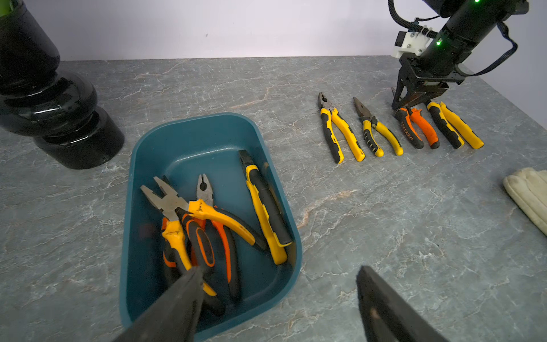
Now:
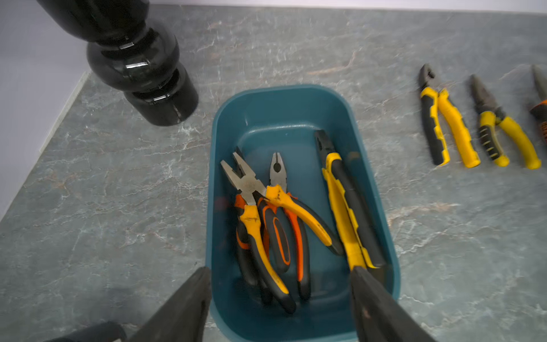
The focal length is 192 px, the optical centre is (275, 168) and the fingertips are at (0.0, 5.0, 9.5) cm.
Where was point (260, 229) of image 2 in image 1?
[185, 243]
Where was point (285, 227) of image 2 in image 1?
[211, 236]
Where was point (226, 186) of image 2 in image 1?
[150, 211]
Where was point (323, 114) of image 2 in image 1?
[240, 136]
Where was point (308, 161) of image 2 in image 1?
[236, 177]
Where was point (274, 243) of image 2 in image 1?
[197, 251]
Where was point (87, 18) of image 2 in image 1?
out of view
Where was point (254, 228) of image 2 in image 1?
[177, 240]
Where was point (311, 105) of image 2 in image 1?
[228, 130]
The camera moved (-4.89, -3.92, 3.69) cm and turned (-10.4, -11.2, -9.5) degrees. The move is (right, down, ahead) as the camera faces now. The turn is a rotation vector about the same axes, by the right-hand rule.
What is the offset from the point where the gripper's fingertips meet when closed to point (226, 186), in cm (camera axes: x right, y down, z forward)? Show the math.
In image 1: (150, 211)
Lens distortion: small
Corrected for the turn = (150, 211) rotated by (10.4, 11.2, 9.5) degrees = (197, 157)
Disparity in x = 197 - 226 = -29 px
Pixels from centre = 197 - 275 = -78 px
Depth = (focal length × move right - pixels from centre × move ahead) / disparity = (192 × (-4.89) - (-78) × 3.69) / (-29) = (-938.88 - (-287.82)) / (-29) = -651.06 / (-29) = 22.5 cm
Right of the camera = (x - centre x) × depth / focal length = (226 - 275) × 22.5 / 192 = -5.7 cm
Down from the camera = (y - centre y) × depth / focal length = (186 - 168) × 22.5 / 192 = 2.1 cm
Offset = (right, down, depth) - fingertips = (-5.7, 2.1, 22.5) - (0.0, 5.0, 9.5) = (-5.7, -2.9, 13.0) cm
Would closing now pinch that exact spot? no
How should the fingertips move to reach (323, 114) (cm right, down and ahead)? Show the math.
In image 1: (240, 136)
Lens distortion: small
Corrected for the turn = (240, 136) rotated by (10.4, 11.2, 9.5) degrees = (286, 97)
Disparity in x = 286 - 323 = -37 px
Pixels from centre = 286 - 275 = 11 px
Depth = (focal length × move right - pixels from centre × move ahead) / disparity = (192 × (-4.89) - 11 × 3.69) / (-37) = (-938.88 - 40.59) / (-37) = -979.47 / (-37) = 26.5 cm
Right of the camera ≈ 6.5 cm
Down from the camera ≈ -6.9 cm
Offset = (right, down, depth) - fingertips = (6.5, -6.9, 26.5) - (0.0, 5.0, 9.5) = (6.5, -11.9, 17.0) cm
Would closing now pinch that exact spot? no
